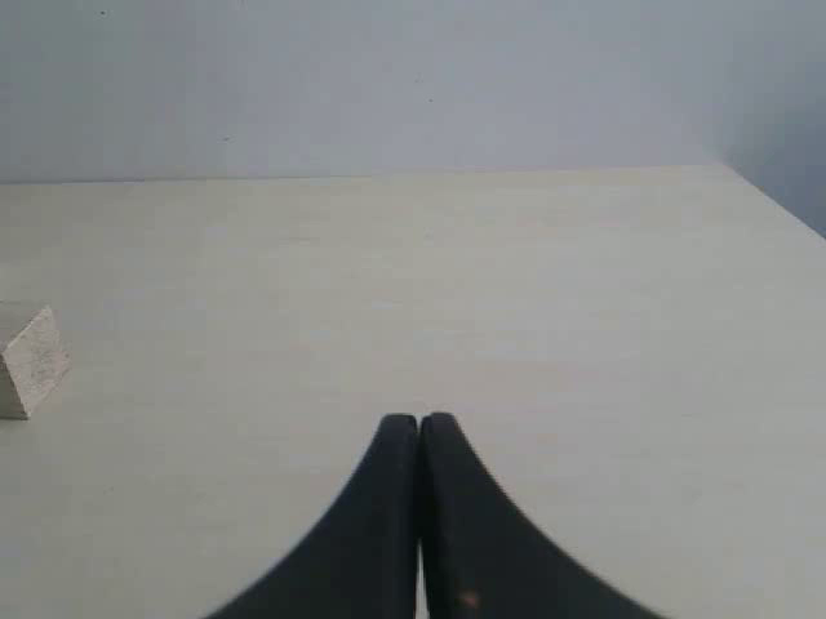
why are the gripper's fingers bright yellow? they aren't, they're black
How far do I shift left or right to line up with the pale layered cube at 27,359 (cm)? Round it. Return JSON. Use signs: + is right. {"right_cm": -22}
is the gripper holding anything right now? no, it's empty
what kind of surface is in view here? it's a plain, pale tabletop with a light wall behind it.
